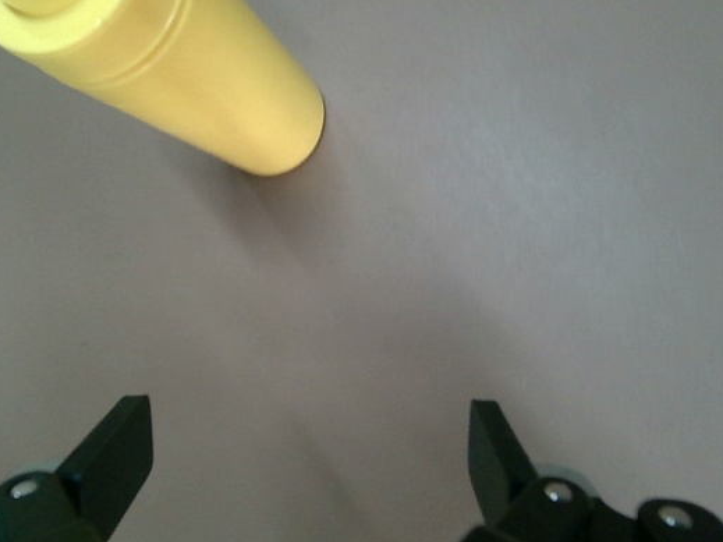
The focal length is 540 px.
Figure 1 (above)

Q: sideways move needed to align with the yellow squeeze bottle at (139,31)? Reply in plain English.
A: Maybe 5.0 cm to the left.
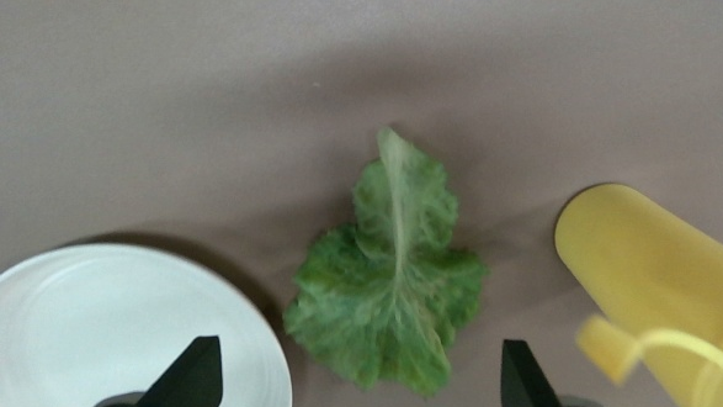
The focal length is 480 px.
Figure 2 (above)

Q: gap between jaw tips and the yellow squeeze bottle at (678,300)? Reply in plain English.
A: It's 12.5 cm.
